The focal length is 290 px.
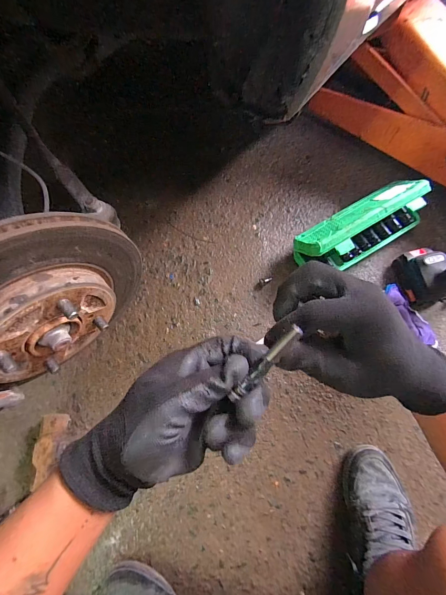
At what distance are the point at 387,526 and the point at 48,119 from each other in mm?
887

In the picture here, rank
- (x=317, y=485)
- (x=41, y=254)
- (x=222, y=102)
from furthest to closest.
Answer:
1. (x=222, y=102)
2. (x=317, y=485)
3. (x=41, y=254)

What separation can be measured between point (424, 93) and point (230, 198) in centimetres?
43.1

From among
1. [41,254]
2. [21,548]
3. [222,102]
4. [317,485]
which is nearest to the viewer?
[21,548]

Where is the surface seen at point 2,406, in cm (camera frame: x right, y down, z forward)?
(-23.5, 11.6, 31.2)

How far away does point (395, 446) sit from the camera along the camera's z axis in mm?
553

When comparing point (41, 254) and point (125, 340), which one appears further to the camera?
point (125, 340)

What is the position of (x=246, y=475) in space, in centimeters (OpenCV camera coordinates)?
(4.4, 33.3, 55.0)

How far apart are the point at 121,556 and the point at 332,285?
2.010ft

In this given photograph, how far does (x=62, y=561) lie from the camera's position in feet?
0.634

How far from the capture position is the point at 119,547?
0.523 meters

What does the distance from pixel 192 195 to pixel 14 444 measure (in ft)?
2.135

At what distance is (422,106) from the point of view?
58.9 centimetres

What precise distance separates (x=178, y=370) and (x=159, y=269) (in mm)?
478

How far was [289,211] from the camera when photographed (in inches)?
27.34

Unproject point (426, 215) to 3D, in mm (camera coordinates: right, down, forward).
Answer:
(478, -193, 689)

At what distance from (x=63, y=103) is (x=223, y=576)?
2.893 feet

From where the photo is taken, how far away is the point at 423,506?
0.529m

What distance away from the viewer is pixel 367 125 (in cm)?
67.0

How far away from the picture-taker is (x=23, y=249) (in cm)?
23.5

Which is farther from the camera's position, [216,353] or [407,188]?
[407,188]

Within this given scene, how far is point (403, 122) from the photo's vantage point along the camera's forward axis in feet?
2.059

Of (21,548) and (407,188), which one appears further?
(407,188)
